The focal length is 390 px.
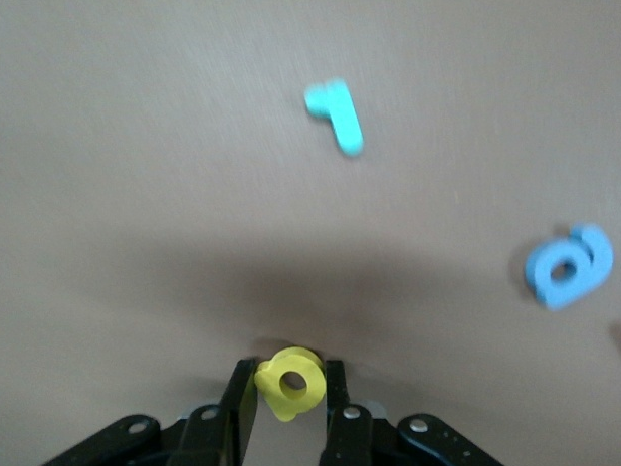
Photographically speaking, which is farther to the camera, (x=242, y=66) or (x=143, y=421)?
(x=242, y=66)

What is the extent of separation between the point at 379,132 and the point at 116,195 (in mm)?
107

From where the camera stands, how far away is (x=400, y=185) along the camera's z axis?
155 millimetres

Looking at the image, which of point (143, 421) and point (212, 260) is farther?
point (212, 260)

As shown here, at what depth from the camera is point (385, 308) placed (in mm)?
161

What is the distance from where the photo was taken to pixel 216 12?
14.7 centimetres

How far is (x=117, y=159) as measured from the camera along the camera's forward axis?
0.152 meters

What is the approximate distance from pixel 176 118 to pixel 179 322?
0.082 metres

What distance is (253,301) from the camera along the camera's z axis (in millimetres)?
159

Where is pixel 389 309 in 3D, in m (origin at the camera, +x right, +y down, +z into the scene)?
(0.033, 0.032, 0.161)

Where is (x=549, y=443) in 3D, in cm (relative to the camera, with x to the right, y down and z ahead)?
(10.5, 9.3, 16.9)

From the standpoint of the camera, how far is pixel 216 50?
0.148 metres

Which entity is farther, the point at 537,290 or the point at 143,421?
the point at 537,290

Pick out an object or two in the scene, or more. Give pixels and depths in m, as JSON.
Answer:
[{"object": "darker blue letter", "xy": [566, 267], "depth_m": 0.157}]

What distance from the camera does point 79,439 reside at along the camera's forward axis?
165 millimetres

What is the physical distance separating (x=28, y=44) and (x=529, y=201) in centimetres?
20.4

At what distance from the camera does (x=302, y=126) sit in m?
0.152

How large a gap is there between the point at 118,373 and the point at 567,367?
19.1 cm
